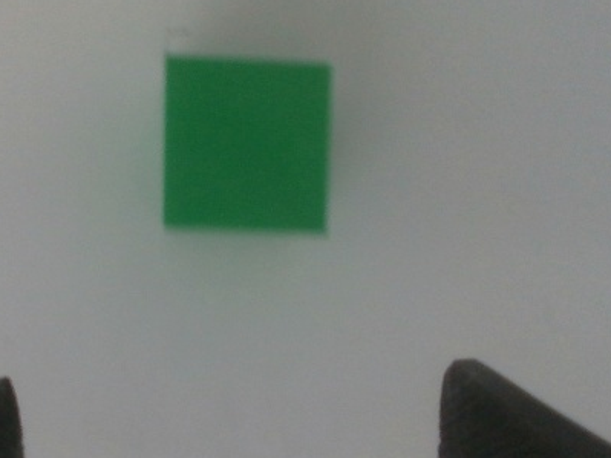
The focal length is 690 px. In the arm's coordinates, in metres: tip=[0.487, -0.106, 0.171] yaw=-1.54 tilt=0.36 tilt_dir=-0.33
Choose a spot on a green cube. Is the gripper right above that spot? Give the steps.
Green cube: at (245, 143)
Going straight down, the gripper lands at: (179, 324)
Error right in the picture ≈ 0.017 m
Error up in the picture ≈ 0.060 m
Picture right, in the arm's axes = (cos(yaw), sin(yaw)) = (cos(-1.54), sin(-1.54)) = (0.031, -1.000)
Picture up, in the arm's axes = (-sin(yaw), cos(yaw)) = (1.000, 0.031)
Move = error right · picture right + error up · picture up = 0.017 · (0.031, -1.000) + 0.060 · (1.000, 0.031) = (0.061, -0.015) m
Target = tip + move = (0.487, -0.106) + (0.061, -0.015) = (0.548, -0.121) m
Length of the move = √(0.061² + (-0.015)²) = 0.063 m
Lined up (within 0.02 m)? 0.063 ≥ 0.02, so no
